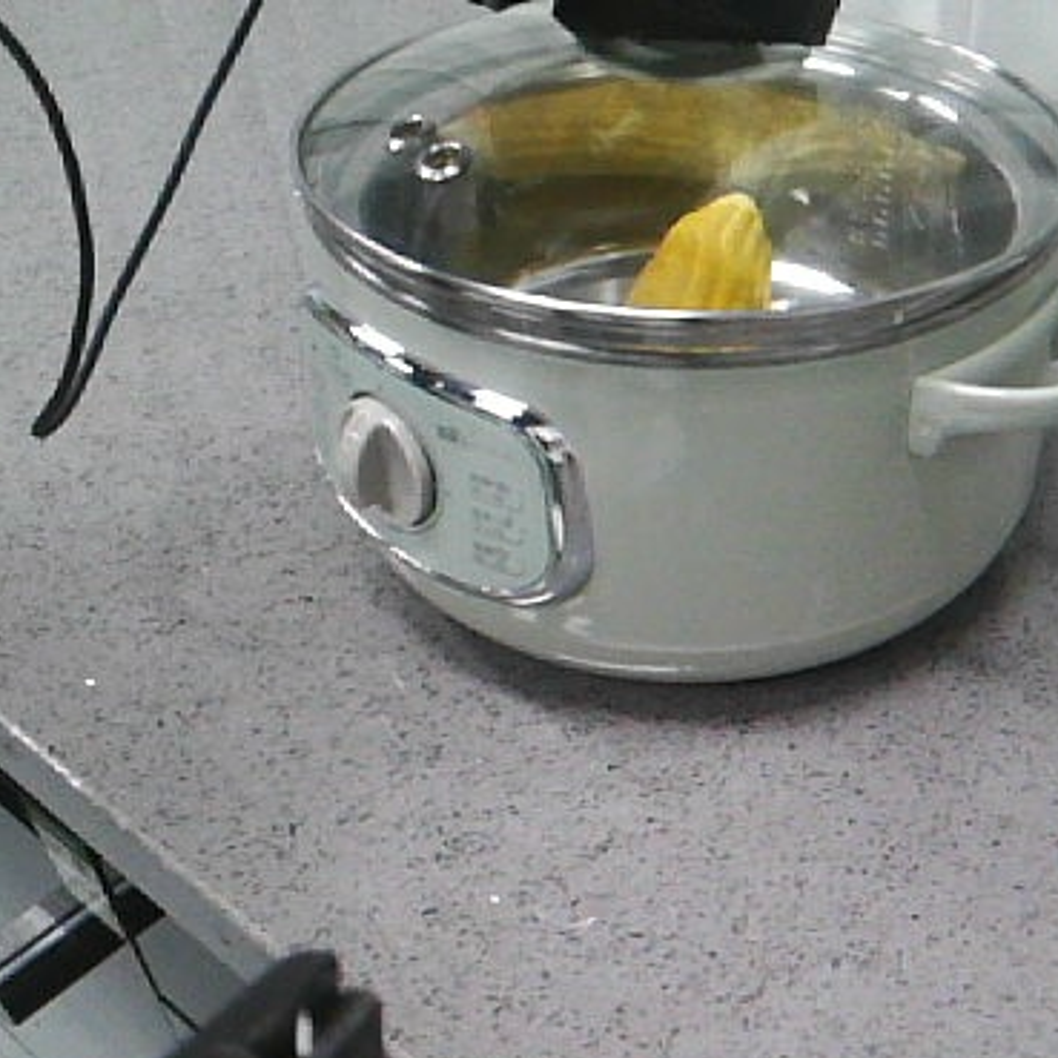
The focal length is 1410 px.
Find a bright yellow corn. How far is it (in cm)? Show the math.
Location: (709, 265)
Opposite edges: (658, 250), (769, 250)
Span in the image = 769 - 658 = 111 px
Real span ~ 4.0 cm
Distance = focal length * real span / span in the image = 1410 * 4.0 / 111 = 50.8 cm
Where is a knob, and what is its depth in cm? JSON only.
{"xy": [385, 465], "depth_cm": 40.1}
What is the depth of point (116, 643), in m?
0.47
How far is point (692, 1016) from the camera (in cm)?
37.5
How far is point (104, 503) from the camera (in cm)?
52.5
